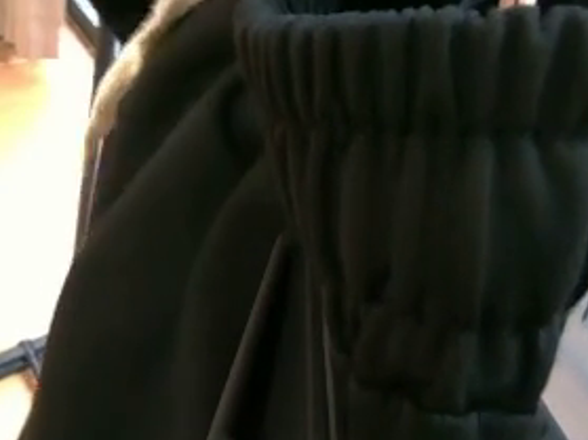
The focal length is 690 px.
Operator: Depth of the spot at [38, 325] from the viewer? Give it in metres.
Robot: 1.23m
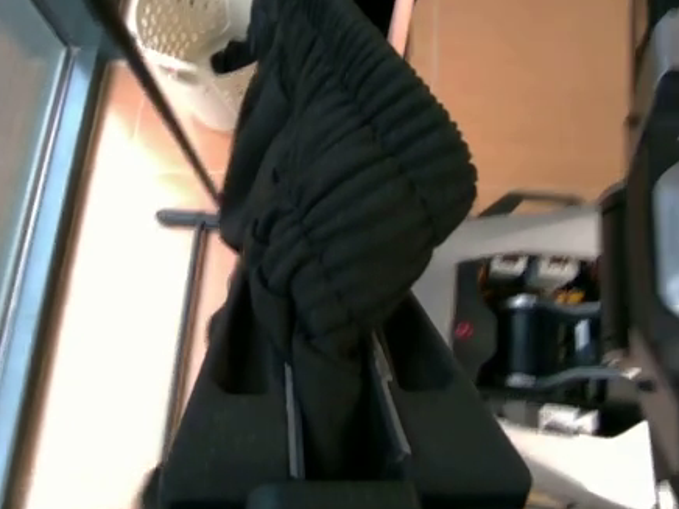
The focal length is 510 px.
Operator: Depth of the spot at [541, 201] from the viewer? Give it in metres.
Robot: 1.11m
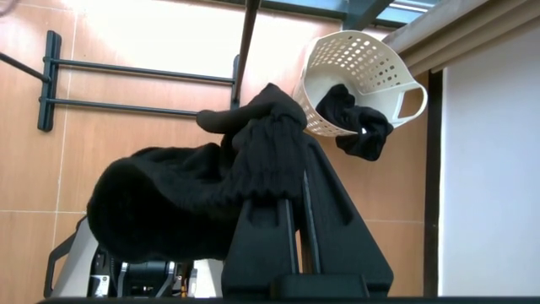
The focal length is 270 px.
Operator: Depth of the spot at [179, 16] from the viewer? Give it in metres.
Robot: 1.15m
